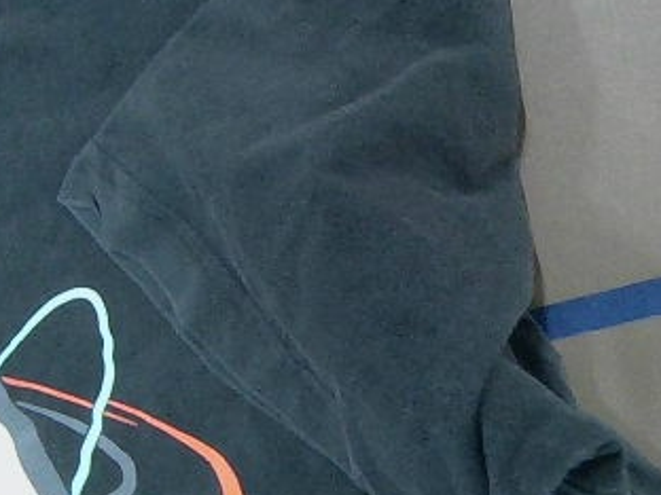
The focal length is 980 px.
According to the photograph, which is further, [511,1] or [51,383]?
[51,383]

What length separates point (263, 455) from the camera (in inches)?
11.92

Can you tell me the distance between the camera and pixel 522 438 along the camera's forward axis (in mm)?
221

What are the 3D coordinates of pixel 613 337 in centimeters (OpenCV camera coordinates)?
(7.5, 2.4, 25.7)

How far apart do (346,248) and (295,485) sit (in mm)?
85

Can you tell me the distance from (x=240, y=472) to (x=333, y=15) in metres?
0.142

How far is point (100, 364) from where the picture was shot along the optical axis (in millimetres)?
334

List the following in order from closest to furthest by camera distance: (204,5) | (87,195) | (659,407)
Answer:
1. (659,407)
2. (204,5)
3. (87,195)

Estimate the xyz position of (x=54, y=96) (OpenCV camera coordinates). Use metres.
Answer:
(-0.095, -0.052, 0.345)

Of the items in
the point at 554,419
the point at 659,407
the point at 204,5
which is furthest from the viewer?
the point at 204,5

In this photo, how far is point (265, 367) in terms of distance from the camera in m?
0.295

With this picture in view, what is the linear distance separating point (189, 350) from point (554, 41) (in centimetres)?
14.8

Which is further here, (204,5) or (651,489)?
(204,5)

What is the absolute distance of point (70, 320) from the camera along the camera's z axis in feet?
1.116

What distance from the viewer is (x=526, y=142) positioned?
0.887 ft

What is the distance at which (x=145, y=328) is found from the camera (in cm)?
32.6

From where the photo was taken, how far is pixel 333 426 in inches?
11.09

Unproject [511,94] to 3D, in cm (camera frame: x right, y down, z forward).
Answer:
(4.9, -4.2, 26.4)

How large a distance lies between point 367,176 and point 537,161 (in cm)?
4.9

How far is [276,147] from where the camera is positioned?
275 mm

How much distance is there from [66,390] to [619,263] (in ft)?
0.629

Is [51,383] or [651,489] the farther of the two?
[51,383]

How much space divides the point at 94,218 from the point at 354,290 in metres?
0.121
